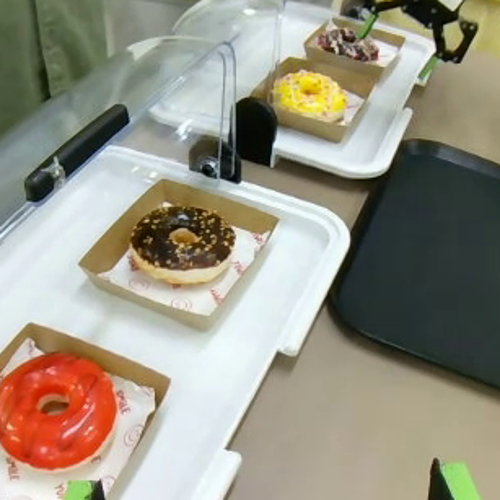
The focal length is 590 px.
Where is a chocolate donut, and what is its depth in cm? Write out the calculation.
Location: (181, 245)
Endpoints: (130, 240), (231, 250)
Size in the image = √((231 - 130)² + (250 - 240)²) = 101 px
Actual size ≈ 9.1 cm
Depth = focal length × actual size / size in the image = 590 × 9.1 / 101 = 53.2 cm
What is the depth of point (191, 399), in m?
0.451
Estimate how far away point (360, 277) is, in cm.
54.7
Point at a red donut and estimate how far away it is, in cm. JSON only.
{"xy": [62, 440], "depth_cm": 38.7}
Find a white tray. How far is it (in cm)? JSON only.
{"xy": [30, 280], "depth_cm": 52.3}
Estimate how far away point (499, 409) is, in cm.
46.3
